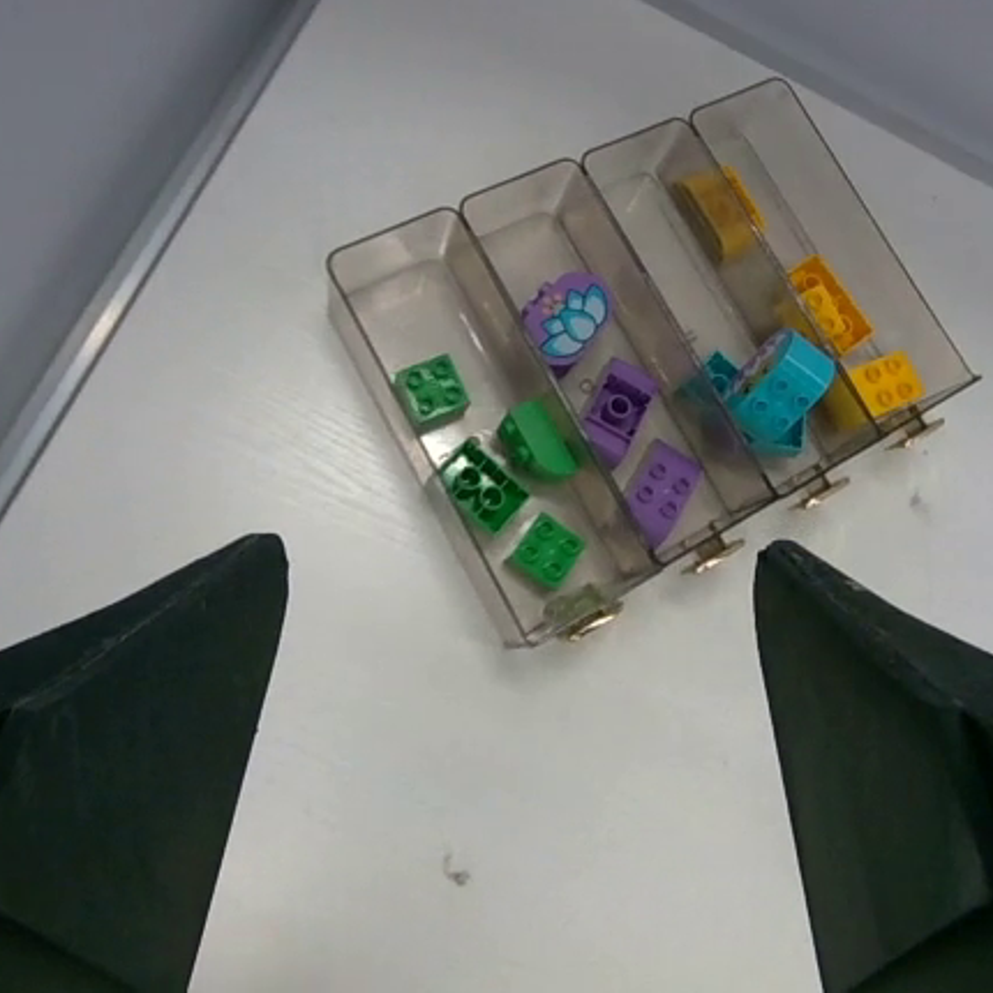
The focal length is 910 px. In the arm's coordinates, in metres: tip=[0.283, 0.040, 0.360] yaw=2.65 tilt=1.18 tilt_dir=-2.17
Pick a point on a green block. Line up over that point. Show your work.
Green block: at (430, 391)
Where the gripper would land: (371, 667)
Offset right in the picture ≈ 0.022 m
Offset up in the picture ≈ 0.146 m
Picture right, in the arm's axes = (cos(yaw), sin(yaw)) = (cos(2.65), sin(2.65)) = (-0.882, 0.472)
Picture up, in the arm's axes = (-sin(yaw), cos(yaw)) = (-0.472, -0.882)
Move = offset right × picture right + offset up × picture up = 0.022 × (-0.882, 0.472) + 0.146 × (-0.472, -0.882) = (-0.088, -0.118) m
New position = tip + move = (0.283, 0.040) + (-0.088, -0.118) = (0.195, -0.078) m
Distance to move = √((-0.088)² + (-0.118)²) = 0.147 m
Already lined up (within 0.02 m)? 0.147 ≥ 0.02, so no
